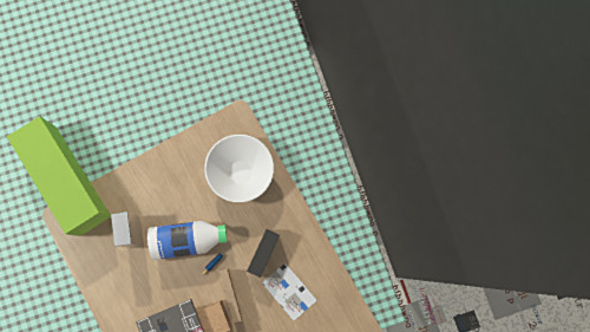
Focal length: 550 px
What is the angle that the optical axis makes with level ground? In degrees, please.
79°
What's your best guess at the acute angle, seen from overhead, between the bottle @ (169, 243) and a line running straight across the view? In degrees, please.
8°
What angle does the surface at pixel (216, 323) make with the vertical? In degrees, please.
90°
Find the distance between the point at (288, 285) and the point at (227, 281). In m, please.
0.112 m
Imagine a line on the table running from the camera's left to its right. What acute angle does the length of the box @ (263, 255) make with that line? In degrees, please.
66°
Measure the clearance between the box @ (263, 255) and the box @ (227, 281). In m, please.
0.031 m
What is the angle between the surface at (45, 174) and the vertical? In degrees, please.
90°
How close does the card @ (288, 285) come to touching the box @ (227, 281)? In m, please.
0.051 m
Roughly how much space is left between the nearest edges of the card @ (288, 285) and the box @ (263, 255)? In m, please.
0.009 m
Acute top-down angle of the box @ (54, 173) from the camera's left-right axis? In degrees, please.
56°
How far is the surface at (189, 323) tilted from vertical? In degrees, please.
58°
